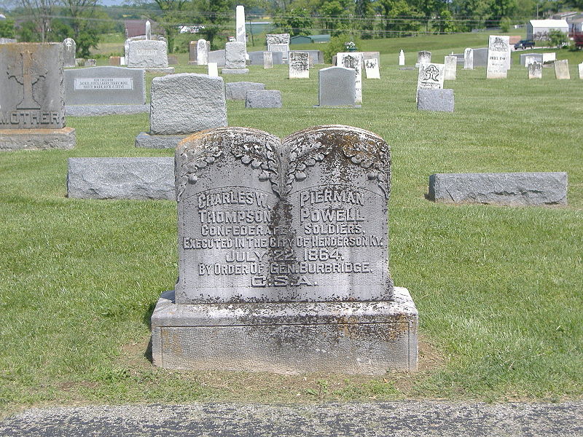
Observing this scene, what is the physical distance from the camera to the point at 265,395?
178 inches

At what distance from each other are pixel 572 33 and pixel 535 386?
7295cm

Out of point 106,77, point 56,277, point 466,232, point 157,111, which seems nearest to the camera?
point 56,277

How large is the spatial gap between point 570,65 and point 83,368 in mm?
40029

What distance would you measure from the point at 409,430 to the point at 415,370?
0.84 metres

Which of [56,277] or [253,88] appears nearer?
[56,277]

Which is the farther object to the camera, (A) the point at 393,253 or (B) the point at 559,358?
(A) the point at 393,253

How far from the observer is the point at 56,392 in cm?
452

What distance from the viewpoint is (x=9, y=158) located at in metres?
13.2

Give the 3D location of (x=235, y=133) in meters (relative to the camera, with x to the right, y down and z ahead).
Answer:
(-0.35, -0.53, 4.75)

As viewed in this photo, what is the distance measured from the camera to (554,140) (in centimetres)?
1452

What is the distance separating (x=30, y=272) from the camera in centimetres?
672

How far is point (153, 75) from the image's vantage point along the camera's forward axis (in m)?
30.1

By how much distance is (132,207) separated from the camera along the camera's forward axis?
9.09 metres

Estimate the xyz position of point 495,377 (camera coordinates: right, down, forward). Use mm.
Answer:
(1227, 956, 4602)

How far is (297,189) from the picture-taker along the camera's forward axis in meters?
4.79

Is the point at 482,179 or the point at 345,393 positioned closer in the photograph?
the point at 345,393

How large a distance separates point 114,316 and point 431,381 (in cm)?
242

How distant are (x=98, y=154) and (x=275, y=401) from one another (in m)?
9.31

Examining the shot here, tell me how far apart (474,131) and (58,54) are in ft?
26.9

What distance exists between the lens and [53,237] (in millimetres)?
7809

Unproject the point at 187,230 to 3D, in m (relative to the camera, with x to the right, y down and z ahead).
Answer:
(-0.65, 0.08, 4.81)

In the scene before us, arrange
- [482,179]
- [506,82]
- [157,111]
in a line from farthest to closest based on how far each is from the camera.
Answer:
1. [506,82]
2. [157,111]
3. [482,179]
